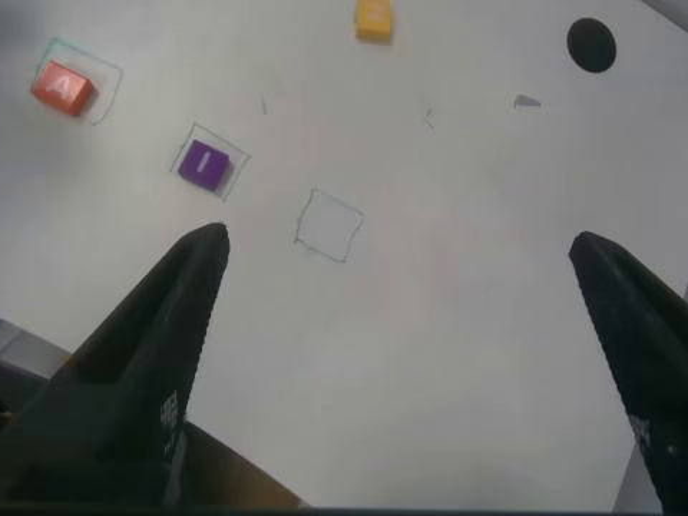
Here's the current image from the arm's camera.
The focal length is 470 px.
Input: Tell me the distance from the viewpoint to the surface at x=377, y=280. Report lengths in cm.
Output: It's roughly 40.6 centimetres from the lens.
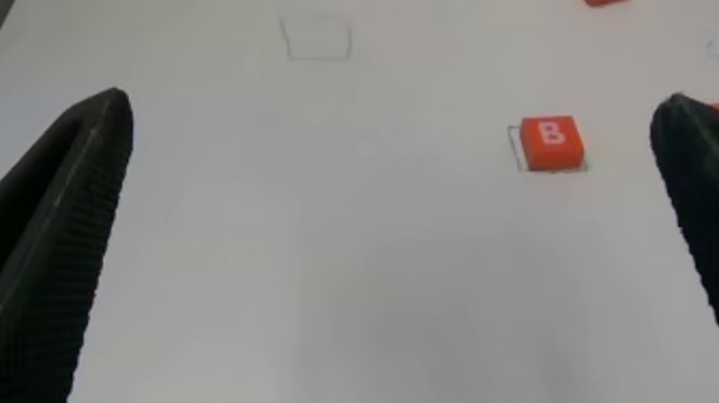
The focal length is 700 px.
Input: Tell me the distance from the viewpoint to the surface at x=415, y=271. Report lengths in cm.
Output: It's roughly 36.3 centimetres from the lens.
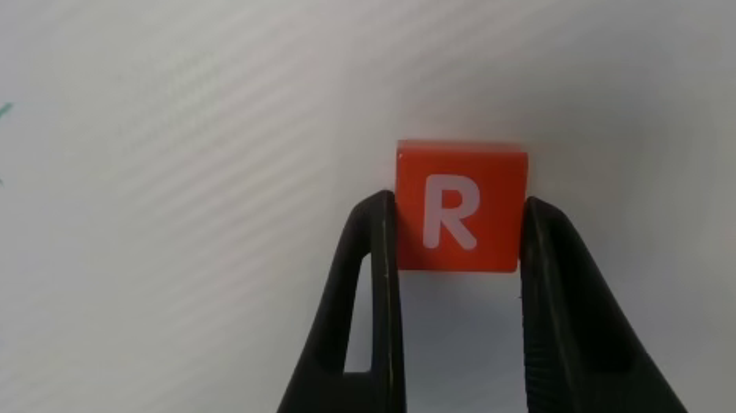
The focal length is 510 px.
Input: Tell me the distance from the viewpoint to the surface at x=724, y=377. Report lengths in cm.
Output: It's roughly 13.9 centimetres from the lens.
